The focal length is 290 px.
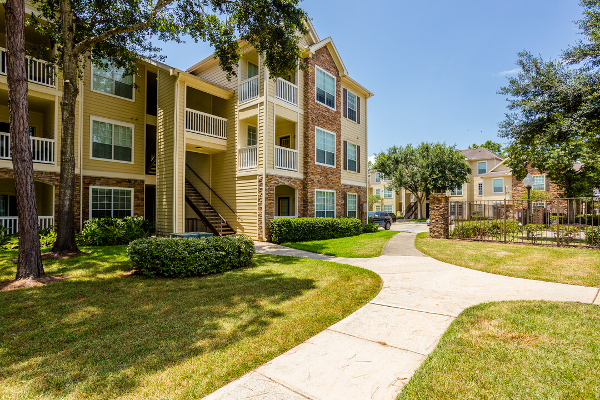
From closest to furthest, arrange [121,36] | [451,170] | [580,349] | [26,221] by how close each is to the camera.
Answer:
[580,349] → [26,221] → [121,36] → [451,170]

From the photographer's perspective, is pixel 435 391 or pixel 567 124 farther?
pixel 567 124

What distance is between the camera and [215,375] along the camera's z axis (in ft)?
8.95

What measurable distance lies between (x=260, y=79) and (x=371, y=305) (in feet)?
40.0

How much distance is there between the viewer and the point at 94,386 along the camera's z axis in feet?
8.47

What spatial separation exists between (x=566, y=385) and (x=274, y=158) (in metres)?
12.5

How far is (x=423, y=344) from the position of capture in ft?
11.0

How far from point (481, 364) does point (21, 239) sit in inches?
329

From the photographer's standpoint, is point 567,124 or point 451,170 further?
point 451,170

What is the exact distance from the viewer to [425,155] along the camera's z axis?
34062 millimetres

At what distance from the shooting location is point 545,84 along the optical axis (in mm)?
13547

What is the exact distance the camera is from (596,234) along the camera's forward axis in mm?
10508

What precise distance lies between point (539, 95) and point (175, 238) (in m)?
17.3

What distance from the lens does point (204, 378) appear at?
2.70m

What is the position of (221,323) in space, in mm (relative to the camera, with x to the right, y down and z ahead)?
(-1087, 1722, 4016)

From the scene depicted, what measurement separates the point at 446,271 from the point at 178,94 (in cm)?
1268

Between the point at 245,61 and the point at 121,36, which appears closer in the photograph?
the point at 121,36

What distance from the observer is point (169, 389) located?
2.53 meters

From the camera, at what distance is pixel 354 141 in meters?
19.7

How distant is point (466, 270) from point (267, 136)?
31.8 feet

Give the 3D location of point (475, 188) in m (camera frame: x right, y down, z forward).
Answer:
(23.79, -1.62, 39.12)

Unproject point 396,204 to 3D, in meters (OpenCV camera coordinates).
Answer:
(14.56, 0.63, 43.31)

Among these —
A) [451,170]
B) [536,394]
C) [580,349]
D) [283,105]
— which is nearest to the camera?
[536,394]
